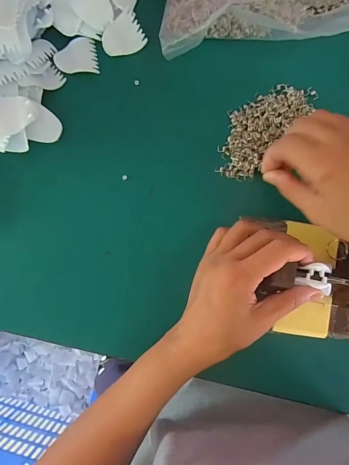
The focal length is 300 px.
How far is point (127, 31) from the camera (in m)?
0.332
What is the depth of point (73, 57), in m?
0.340
